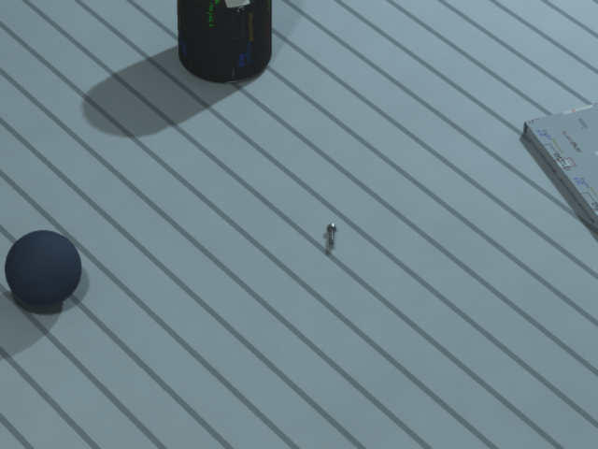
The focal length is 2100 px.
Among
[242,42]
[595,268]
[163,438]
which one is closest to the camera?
[163,438]

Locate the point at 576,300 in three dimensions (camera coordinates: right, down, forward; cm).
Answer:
(20.8, 5.7, 157.5)

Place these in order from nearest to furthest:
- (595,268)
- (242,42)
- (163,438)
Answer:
(163,438)
(595,268)
(242,42)

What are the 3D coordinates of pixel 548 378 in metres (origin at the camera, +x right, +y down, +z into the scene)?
(0.180, 0.111, 1.514)

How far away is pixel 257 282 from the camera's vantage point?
1585mm

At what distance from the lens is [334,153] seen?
5.573 ft

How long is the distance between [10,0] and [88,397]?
0.490 metres

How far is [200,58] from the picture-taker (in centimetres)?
174.8

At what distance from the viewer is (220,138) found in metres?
1.711

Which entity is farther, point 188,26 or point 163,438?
point 188,26

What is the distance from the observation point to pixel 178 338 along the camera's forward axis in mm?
1539

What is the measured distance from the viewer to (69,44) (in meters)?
1.803

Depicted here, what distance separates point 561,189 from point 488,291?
13.6 cm

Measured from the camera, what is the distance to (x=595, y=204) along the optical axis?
163.8 cm

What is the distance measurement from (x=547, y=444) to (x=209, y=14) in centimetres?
47.7

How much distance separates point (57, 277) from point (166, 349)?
95mm

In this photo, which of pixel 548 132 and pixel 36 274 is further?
pixel 548 132

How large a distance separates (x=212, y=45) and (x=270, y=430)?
1.298 feet

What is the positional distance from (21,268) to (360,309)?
0.252 m

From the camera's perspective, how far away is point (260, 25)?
173.6 cm

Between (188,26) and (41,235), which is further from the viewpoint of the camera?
(188,26)

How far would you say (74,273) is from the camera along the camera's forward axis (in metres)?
1.537

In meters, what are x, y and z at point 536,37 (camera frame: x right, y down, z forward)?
(0.206, -0.162, 1.819)
